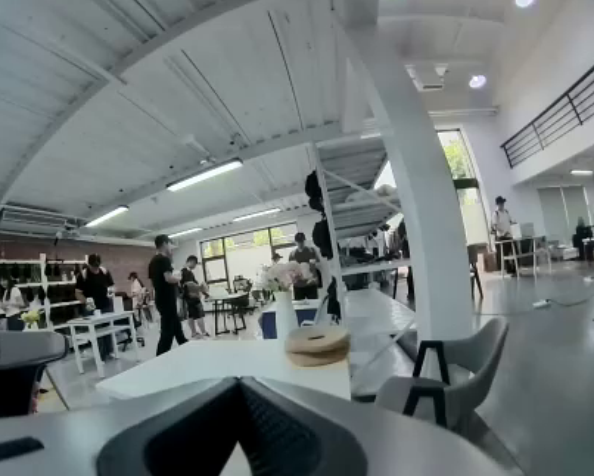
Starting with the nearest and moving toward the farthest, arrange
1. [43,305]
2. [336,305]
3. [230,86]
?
[336,305] → [230,86] → [43,305]

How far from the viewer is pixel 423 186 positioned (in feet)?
3.781

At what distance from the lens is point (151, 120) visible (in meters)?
1.997

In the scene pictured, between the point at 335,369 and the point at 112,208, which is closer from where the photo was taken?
the point at 335,369

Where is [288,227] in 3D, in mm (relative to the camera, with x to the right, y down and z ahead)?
(-186, -226, 4893)

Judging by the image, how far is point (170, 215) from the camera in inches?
186.47

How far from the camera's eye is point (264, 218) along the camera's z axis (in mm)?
4857

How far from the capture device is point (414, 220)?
1181mm

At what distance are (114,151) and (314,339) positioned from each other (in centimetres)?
315.1

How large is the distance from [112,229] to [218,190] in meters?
2.705

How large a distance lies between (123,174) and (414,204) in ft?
12.163

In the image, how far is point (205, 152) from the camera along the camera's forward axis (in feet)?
8.295

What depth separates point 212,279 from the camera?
14.951 ft

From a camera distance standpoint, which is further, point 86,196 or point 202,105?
point 86,196

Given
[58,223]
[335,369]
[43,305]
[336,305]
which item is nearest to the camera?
[335,369]

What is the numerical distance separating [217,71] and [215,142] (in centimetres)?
117.4

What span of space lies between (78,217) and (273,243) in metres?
4.290

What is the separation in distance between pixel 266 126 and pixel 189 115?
971 millimetres

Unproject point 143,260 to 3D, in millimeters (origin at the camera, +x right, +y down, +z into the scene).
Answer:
(-3852, 480, 4738)

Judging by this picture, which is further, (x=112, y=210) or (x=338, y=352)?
(x=112, y=210)

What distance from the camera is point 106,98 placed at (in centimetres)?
146.2

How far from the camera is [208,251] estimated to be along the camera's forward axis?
4.652m

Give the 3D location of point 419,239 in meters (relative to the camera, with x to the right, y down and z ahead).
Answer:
(0.645, -0.004, 1.163)
